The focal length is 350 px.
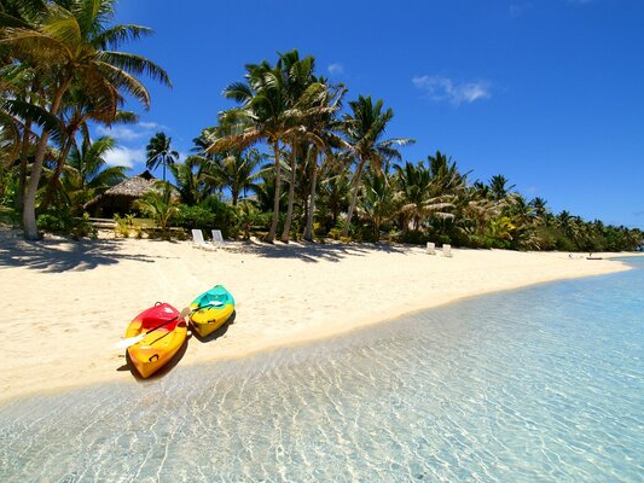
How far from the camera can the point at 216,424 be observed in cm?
383

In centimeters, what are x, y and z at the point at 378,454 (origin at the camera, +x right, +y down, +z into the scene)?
(54, 206, 345)

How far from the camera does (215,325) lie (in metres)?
6.29

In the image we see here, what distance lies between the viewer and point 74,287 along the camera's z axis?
25.7 ft

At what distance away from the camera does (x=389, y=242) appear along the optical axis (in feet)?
93.9

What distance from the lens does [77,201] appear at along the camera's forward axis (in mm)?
17343

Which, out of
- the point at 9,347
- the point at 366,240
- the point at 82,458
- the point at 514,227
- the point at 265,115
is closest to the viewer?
the point at 82,458

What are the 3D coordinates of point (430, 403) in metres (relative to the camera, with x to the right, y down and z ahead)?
(1.36, 2.05, 4.52)

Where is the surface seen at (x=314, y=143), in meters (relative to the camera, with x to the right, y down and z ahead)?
(-0.44, -5.64, 20.25)

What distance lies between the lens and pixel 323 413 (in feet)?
13.6

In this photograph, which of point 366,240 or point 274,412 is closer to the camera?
point 274,412

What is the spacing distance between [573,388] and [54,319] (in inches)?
329

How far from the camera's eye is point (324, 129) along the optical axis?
21019 mm

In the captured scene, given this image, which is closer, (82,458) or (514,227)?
(82,458)

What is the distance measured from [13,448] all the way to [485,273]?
18.3 metres

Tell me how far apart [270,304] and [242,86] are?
56.9 feet

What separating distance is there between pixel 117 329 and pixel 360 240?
67.9 ft

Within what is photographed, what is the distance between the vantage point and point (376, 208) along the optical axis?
27345 millimetres

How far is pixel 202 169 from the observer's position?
26.2 metres

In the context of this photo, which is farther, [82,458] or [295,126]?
[295,126]

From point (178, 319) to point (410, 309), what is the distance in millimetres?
6003

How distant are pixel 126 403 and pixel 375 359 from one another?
370 centimetres

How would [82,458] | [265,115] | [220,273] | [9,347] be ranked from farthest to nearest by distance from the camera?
[265,115]
[220,273]
[9,347]
[82,458]
